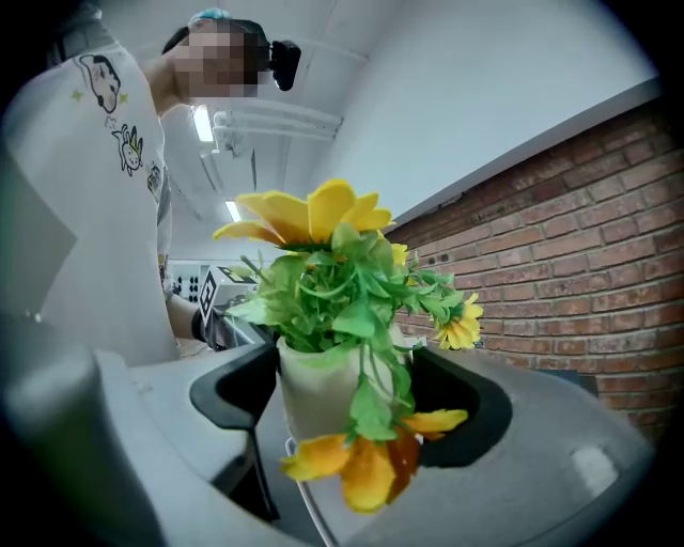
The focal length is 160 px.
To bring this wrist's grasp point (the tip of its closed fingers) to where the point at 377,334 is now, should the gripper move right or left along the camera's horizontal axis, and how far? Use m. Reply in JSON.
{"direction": "right", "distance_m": 0.028}

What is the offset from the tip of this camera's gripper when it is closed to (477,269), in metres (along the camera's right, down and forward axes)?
(0.511, -0.055, 0.393)

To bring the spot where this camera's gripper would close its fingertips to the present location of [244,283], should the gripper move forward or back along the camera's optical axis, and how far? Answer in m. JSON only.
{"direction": "forward", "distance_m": 0.108}

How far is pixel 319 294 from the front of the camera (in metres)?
0.093

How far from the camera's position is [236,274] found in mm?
228

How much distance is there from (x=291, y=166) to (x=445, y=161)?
2.567 meters

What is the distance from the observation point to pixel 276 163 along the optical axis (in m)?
2.243

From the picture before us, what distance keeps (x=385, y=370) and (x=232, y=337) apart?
5.84 inches

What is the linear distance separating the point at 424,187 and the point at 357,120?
3.335 feet

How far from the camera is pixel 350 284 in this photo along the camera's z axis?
9.3 cm

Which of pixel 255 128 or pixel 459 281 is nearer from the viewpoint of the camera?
pixel 459 281

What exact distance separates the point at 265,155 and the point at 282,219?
283.1cm

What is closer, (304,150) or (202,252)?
(304,150)

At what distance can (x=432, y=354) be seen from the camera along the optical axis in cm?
8.1

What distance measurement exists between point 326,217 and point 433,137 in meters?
0.737

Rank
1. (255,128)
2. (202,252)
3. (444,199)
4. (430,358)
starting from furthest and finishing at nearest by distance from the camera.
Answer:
(202,252) > (255,128) > (444,199) > (430,358)

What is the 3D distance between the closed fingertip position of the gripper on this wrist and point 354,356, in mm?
27

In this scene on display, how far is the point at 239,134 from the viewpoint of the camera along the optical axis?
1519mm

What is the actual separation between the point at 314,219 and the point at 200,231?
530.3 cm

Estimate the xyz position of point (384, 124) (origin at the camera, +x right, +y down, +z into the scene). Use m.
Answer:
(0.251, -0.861, 0.747)

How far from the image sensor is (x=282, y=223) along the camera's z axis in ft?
0.293

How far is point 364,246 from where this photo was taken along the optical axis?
95 millimetres

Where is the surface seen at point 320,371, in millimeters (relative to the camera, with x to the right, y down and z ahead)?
(-12, 58, 84)

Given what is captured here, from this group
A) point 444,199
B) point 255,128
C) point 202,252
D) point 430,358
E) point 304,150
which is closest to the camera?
point 430,358

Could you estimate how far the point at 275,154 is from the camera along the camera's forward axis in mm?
2037

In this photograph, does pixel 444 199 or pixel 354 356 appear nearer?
pixel 354 356

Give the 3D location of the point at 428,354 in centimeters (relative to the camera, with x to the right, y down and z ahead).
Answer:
(5.1, 4.9, 8.3)
